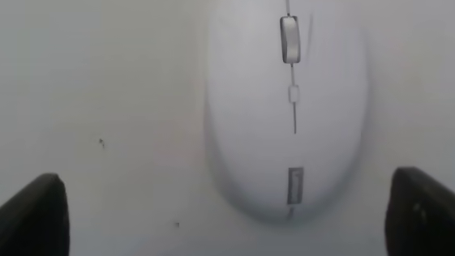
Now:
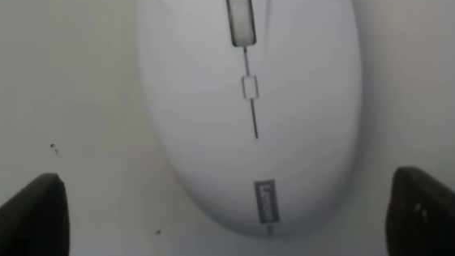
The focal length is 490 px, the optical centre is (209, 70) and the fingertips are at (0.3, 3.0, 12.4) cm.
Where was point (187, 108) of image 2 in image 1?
[244, 107]
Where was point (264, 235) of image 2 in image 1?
[284, 217]
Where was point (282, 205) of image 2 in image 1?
[306, 189]
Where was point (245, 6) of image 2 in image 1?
[294, 34]
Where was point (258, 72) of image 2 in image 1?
[300, 83]
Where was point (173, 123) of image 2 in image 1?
[230, 119]
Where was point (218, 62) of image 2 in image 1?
[271, 74]
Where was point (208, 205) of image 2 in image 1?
[244, 187]
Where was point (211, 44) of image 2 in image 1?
[267, 60]
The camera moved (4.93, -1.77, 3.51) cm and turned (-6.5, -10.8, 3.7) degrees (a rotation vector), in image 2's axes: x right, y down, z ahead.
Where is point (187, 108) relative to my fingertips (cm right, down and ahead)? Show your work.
Match in image 1: (244, 107)
Lens distortion: small
Corrected for the turn = (244, 107) rotated by (6.5, 10.8, -3.7) degrees = (340, 46)
Shift in x = 340 − 187 = 153 px
Pixels from centre = 340 − 209 = 131 px
Depth = (focal length × move right − pixels from centre × move ahead) ÷ shift = (490 × 4.93 − 131 × 3.51) ÷ 153 = (2415.7 − 459.81) ÷ 153 = 1955.89 ÷ 153 = 12.8 cm
Right of the camera = (x − centre x) × depth ÷ focal length = (187 − 209) × 12.8 ÷ 490 = -0.6 cm
Down from the camera = (y − centre y) × depth ÷ focal length = (108 − 70) × 12.8 ÷ 490 = 1.0 cm
Offset = (right, down, depth) − fingertips = (-0.6, 1.0, 12.8) − (0.3, 3.0, 12.4) = (-0.9, -2.0, 0.4) cm
Would the fingertips close on that exact spot? maybe
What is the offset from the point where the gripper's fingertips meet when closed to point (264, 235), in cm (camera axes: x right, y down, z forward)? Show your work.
Match in image 1: (284, 217)
Lens distortion: small
Corrected for the turn = (284, 217) rotated by (6.5, 10.8, -3.7) degrees = (387, 156)
Shift in x = 387 − 264 = 123 px
Pixels from centre = 387 − 209 = 178 px
Depth = (focal length × move right − pixels from centre × move ahead) ÷ shift = (490 × 4.93 − 178 × 3.51) ÷ 123 = (2415.7 − 624.78) ÷ 123 = 1790.92 ÷ 123 = 14.6 cm
Right of the camera = (x − centre x) × depth ÷ focal length = (264 − 209) × 14.6 ÷ 490 = 1.6 cm
Down from the camera = (y − centre y) × depth ÷ focal length = (235 − 70) × 14.6 ÷ 490 = 4.9 cm
Offset = (right, down, depth) − fingertips = (1.6, 4.9, 14.6) − (0.3, 3.0, 12.4) = (1.3, 1.9, 2.2) cm
Would the fingertips close on that exact spot? no
